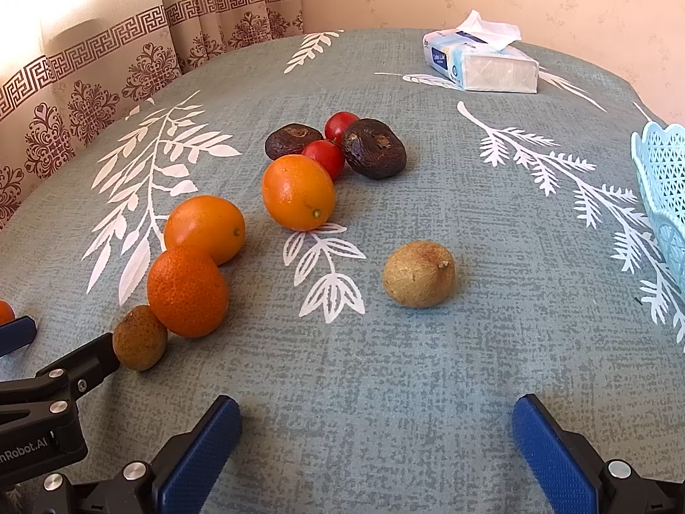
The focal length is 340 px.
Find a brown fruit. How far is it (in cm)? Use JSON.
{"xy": [420, 271], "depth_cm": 12.2}
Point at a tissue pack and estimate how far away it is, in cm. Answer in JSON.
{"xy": [457, 54], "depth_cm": 25.7}
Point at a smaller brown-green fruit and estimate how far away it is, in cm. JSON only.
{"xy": [289, 140], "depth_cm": 19.5}
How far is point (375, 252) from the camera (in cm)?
15.8
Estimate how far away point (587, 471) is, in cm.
6.1
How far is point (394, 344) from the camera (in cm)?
12.8
